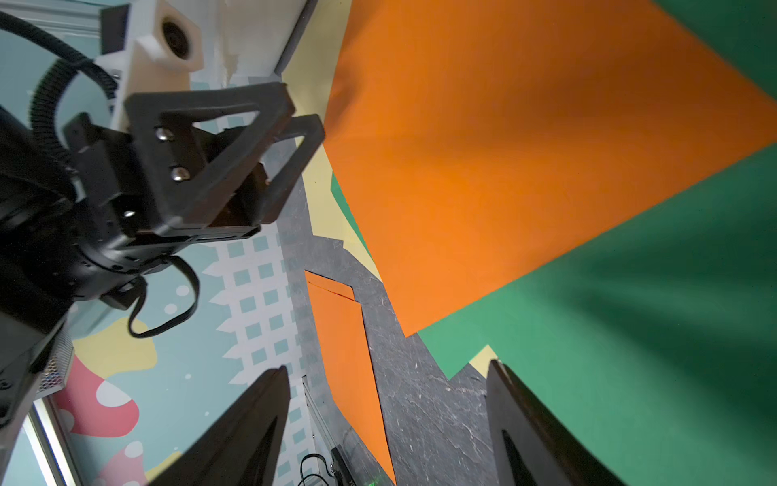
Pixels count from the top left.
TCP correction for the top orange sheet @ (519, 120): right: 0.053 m, up: 0.078 m
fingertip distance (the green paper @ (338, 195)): 0.196 m
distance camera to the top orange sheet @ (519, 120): 0.106 m
